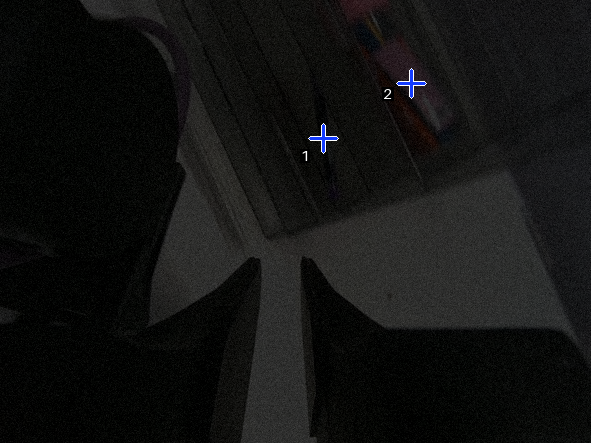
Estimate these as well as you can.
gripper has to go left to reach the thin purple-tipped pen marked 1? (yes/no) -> No
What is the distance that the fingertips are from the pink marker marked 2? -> 134 millimeters in a straight line.
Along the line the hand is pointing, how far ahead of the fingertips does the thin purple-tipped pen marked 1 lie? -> The thin purple-tipped pen marked 1 is 132 millimeters ahead.
